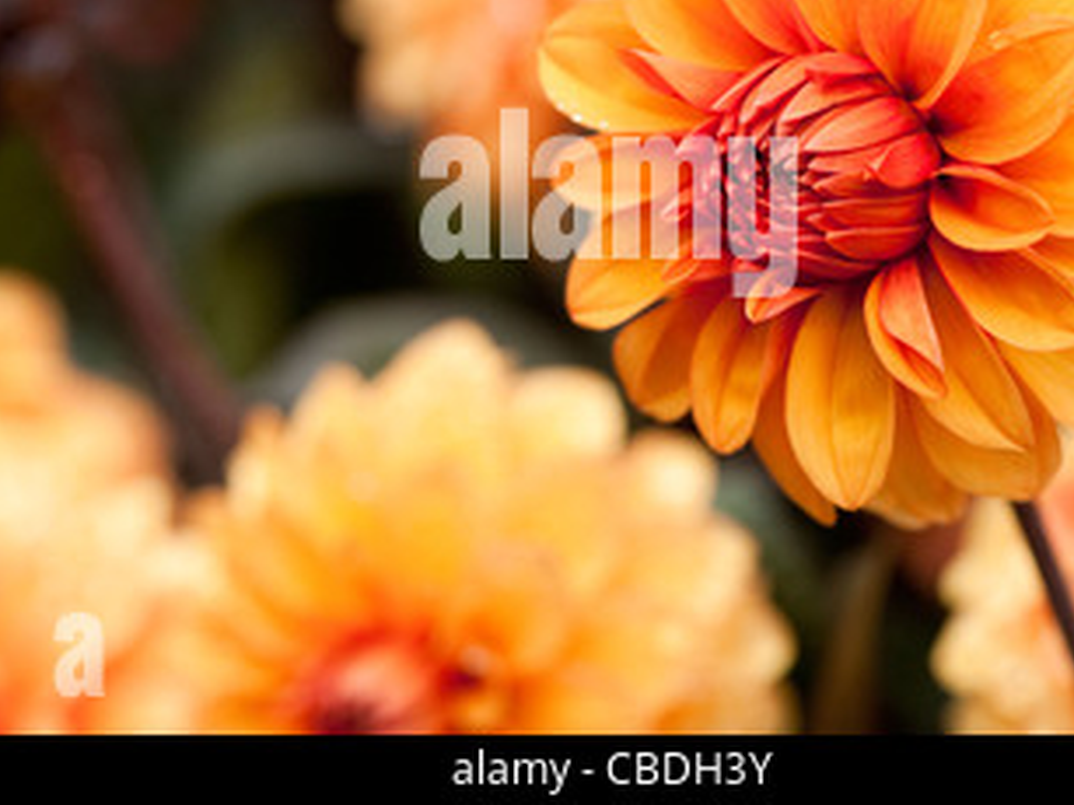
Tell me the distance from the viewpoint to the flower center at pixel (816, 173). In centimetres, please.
Estimated at 43.0 cm.
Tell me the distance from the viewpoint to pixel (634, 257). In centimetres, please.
Estimated at 44.0 cm.
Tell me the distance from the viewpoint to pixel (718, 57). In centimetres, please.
Estimated at 44.6 cm.
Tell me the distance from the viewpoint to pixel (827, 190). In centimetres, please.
Estimated at 42.9 cm.
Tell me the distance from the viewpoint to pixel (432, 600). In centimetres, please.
Estimated at 55.9 cm.
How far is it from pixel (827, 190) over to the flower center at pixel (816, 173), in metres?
The distance is about 0.003 m.
